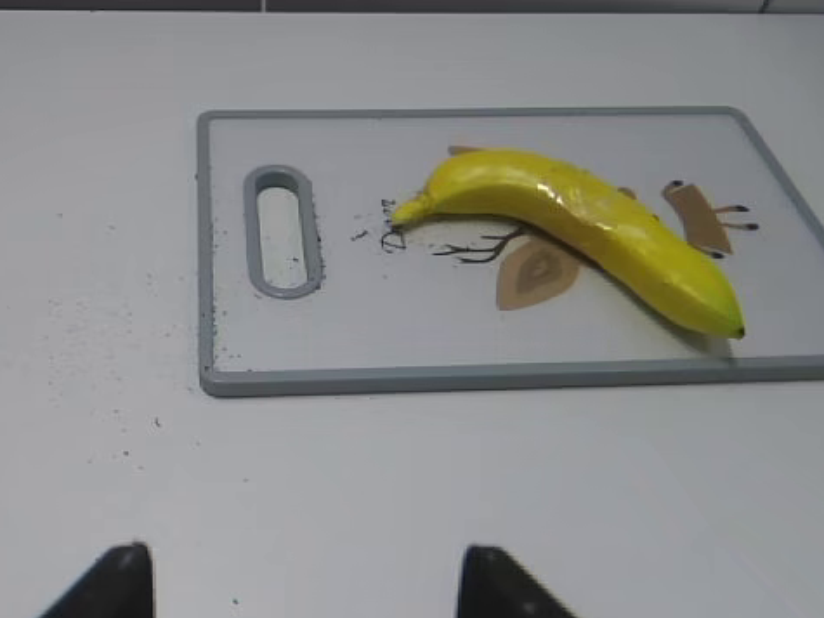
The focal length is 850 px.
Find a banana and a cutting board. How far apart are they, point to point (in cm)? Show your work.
Banana: at (545, 191), depth ≈ 46.7 cm
Cutting board: at (448, 304), depth ≈ 45.6 cm
Gap in the image plane ≈ 8.3 cm
Depth gap = 46.7 - 45.6 = 1.1 cm
Straight-line distance = √(gap in the image plane² + depth gap²) = √(8.3² + 1.1²) = 8.4 cm
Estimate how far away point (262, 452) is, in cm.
40.1
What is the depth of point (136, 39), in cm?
62.8
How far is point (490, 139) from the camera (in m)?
0.550
